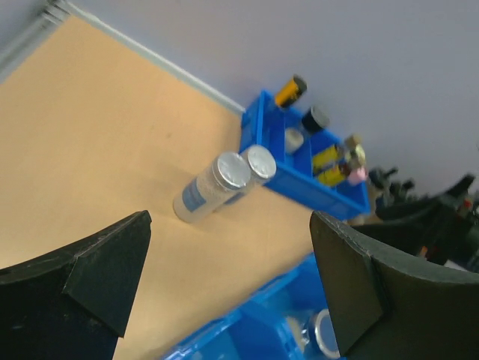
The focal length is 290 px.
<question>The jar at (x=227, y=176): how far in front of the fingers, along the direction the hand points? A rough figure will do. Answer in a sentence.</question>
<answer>That'd be 18 cm.</answer>
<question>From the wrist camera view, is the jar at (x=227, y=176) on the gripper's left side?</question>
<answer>Yes</answer>
